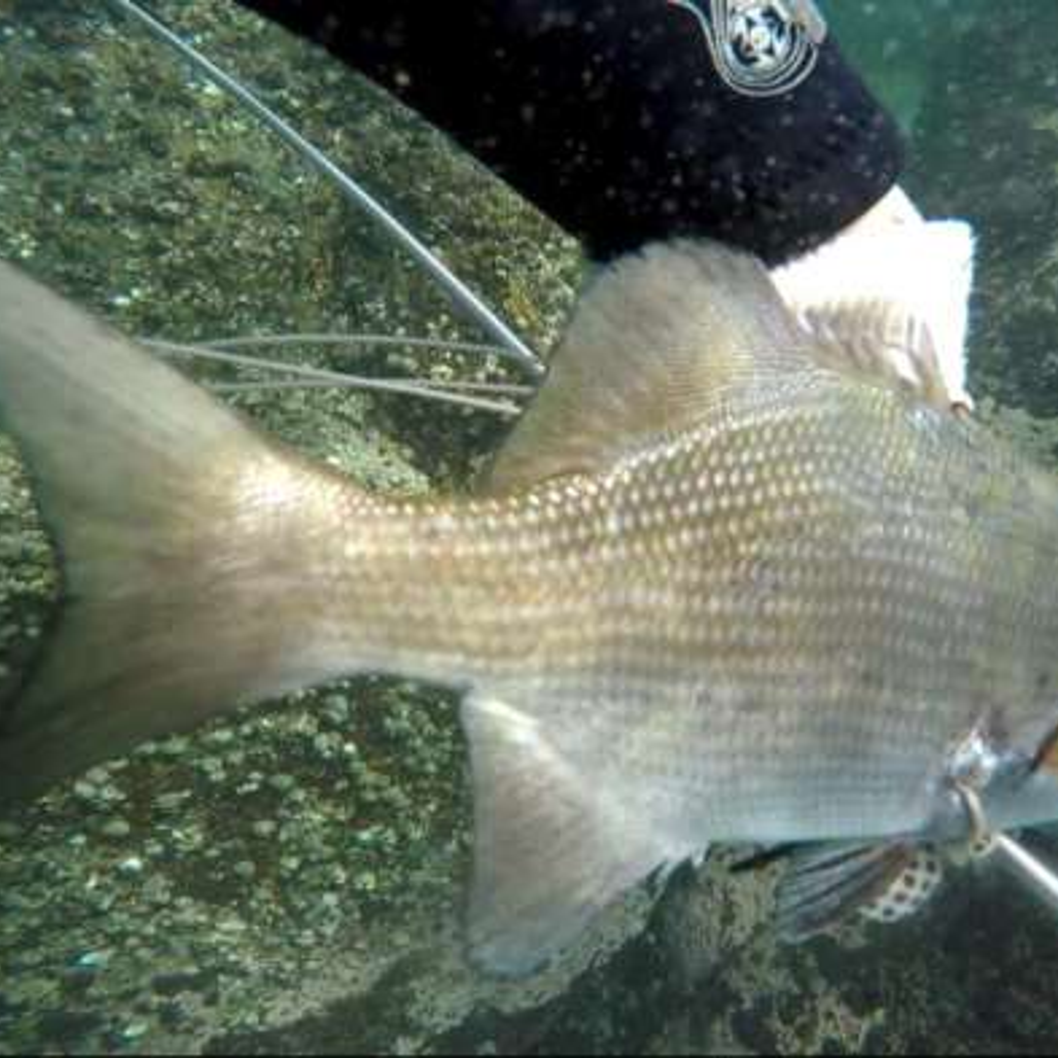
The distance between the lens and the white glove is 42.2 cm.
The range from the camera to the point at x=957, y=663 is 33.5 cm.
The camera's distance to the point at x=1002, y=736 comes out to 34.3 cm.
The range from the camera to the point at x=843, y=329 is 34.7 cm.
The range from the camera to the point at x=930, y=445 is 33.8 cm.
